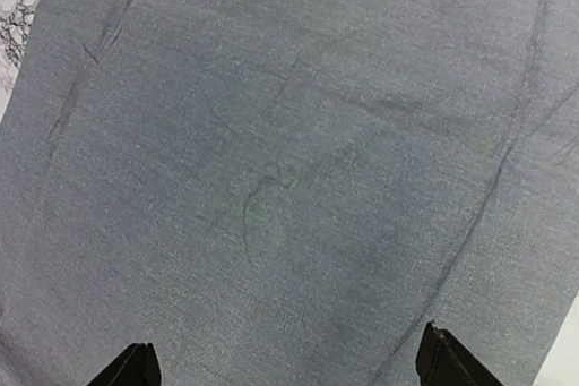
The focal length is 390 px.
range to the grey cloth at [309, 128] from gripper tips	5.4 inches
